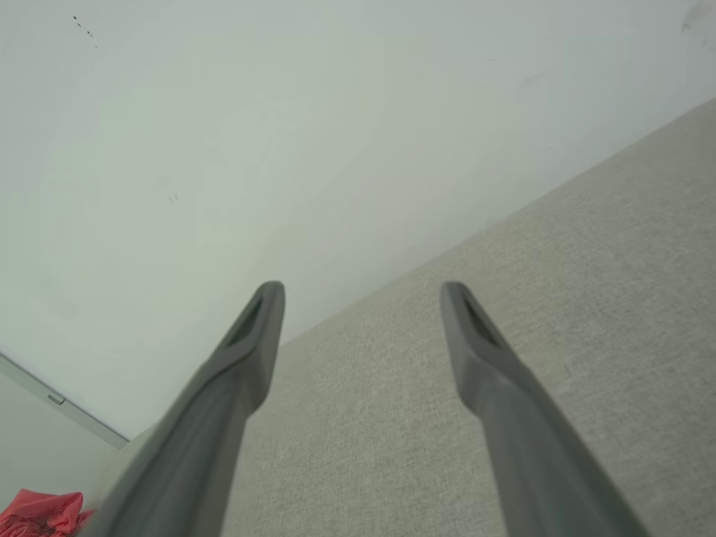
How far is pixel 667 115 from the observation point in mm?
535

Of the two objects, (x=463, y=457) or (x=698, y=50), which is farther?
(x=698, y=50)

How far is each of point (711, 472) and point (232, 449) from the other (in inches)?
8.01

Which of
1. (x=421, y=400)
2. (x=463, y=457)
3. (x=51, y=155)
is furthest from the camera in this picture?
(x=51, y=155)

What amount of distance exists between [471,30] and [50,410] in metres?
1.186

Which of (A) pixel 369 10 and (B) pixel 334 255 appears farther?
(B) pixel 334 255

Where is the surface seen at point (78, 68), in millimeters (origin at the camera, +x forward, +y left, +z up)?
(573, 417, 300)

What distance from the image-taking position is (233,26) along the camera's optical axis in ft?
1.745

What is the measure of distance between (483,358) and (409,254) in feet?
1.979

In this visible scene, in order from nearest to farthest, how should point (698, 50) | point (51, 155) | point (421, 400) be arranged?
1. point (421, 400)
2. point (698, 50)
3. point (51, 155)

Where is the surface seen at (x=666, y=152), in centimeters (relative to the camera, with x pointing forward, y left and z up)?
(34.5, -27.6, 10.4)

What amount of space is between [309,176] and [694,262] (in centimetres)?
50.1

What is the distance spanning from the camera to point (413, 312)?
1.290 ft

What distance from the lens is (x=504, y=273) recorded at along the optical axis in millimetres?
350

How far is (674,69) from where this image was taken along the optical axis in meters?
0.508

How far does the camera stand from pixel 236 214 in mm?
669

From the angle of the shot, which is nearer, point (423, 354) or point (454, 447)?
point (454, 447)

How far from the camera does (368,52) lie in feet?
1.745

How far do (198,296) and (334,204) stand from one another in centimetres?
33.8

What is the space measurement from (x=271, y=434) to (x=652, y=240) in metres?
0.359

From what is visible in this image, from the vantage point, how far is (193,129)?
0.605m

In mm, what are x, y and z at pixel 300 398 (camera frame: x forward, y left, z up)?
(397, 58, -131)

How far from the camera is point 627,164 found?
37.0 centimetres
